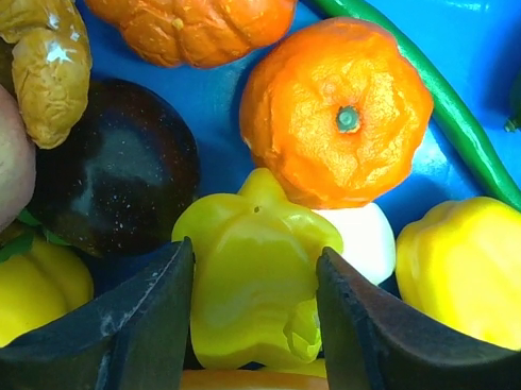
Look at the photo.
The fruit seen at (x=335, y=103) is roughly 63 millimetres across.
